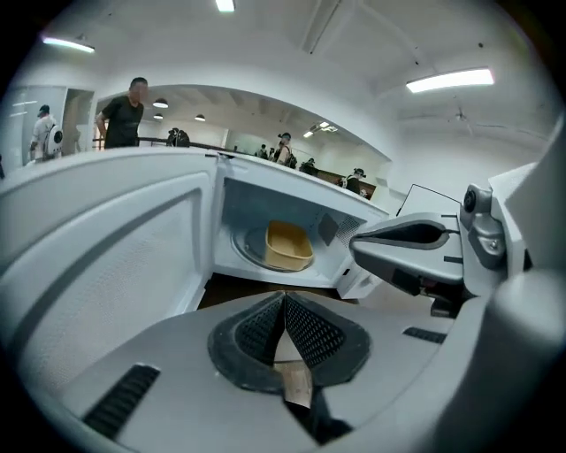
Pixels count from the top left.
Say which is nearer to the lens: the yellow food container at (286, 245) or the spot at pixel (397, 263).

spot at pixel (397, 263)

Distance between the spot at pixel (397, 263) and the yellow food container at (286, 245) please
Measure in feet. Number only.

1.0

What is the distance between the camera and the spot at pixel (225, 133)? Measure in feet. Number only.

13.1

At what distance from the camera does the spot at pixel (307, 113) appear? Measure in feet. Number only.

6.9

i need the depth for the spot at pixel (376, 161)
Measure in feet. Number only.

9.8

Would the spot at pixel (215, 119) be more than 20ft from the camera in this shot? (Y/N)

N

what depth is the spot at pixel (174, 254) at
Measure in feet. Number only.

0.4

